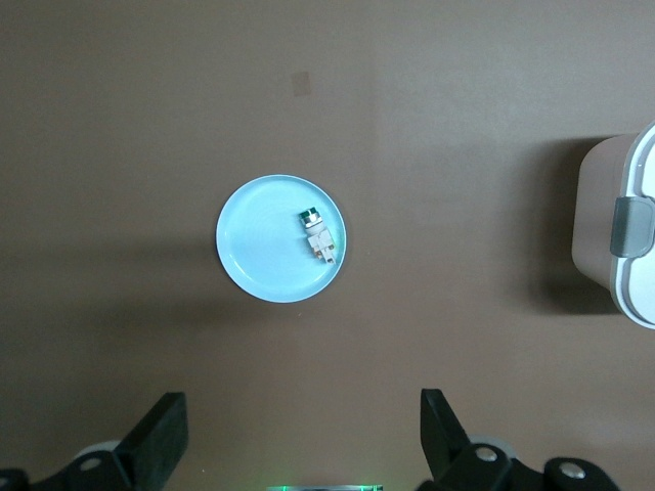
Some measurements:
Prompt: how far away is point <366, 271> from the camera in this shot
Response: Roughly 58.5 cm

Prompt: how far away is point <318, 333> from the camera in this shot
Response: Roughly 60.7 cm

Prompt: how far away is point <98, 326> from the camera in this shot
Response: Roughly 61.3 cm

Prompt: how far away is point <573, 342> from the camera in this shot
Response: Roughly 60.1 cm

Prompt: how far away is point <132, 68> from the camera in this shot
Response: Roughly 53.4 cm

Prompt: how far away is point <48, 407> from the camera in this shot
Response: Roughly 64.4 cm

